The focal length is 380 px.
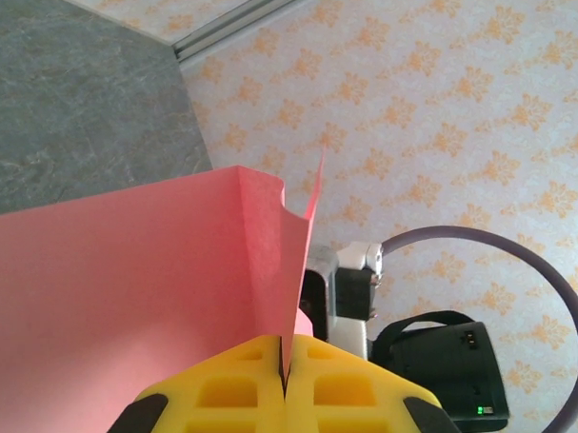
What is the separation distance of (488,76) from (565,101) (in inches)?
4.44

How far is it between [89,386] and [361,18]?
68.0cm

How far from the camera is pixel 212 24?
0.70m

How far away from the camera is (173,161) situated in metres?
0.60

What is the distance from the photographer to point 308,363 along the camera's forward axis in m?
0.07

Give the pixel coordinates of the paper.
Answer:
(122, 290)

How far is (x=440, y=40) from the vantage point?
1.997 ft

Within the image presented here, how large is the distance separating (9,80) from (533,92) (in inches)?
27.14

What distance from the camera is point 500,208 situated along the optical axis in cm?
61.0

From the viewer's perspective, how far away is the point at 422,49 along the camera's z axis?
0.62 metres

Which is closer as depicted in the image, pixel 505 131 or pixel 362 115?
pixel 505 131

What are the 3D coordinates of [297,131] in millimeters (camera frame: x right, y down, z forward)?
(16, -161, 711)

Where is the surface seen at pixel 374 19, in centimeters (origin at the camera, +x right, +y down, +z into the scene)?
(14.6, -33.6, 63.8)

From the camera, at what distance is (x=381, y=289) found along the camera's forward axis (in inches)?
27.36

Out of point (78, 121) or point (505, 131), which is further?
point (505, 131)

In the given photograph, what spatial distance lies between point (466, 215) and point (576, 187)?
15.7cm

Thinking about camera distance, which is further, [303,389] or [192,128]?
[192,128]

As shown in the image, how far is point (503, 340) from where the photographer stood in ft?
2.08
